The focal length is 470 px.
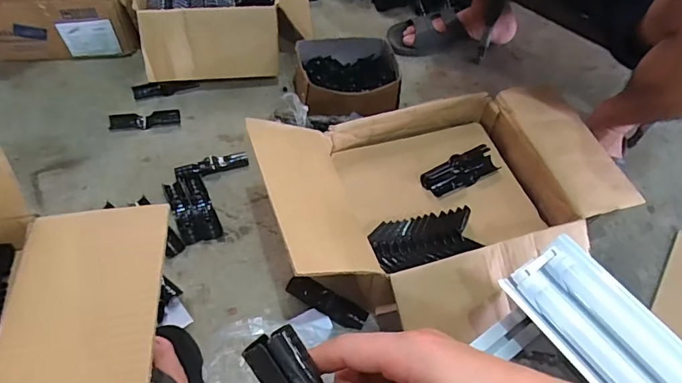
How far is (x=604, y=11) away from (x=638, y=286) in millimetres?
478

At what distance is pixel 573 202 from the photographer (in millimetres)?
715

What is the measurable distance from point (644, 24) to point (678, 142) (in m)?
0.424

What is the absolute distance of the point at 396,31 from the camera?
1.134m

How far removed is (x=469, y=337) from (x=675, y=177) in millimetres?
665

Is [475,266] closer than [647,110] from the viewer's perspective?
Yes

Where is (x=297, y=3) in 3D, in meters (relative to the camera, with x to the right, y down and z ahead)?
(-0.099, -0.424, 1.057)

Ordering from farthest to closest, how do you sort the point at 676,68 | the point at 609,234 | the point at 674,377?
the point at 609,234 > the point at 676,68 > the point at 674,377

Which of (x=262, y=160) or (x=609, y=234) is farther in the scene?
(x=609, y=234)

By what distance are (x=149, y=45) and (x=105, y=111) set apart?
15.4cm

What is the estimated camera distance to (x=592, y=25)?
85.0 centimetres

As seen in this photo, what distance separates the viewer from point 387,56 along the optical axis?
3.295ft

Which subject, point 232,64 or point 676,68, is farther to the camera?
point 232,64

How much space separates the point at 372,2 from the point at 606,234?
2.646 feet

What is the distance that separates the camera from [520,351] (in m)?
0.562

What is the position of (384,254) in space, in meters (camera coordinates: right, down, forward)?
(0.062, 0.088, 0.661)

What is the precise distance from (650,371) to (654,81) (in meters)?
0.413

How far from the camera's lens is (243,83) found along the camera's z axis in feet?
3.285

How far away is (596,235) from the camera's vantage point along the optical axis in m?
0.848

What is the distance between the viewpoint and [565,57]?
110.6 centimetres

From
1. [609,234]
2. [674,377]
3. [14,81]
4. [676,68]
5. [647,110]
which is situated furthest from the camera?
[14,81]

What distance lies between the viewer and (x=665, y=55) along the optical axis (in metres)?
0.636

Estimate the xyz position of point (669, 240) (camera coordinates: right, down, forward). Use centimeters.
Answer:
(60.3, 8.9, 85.9)
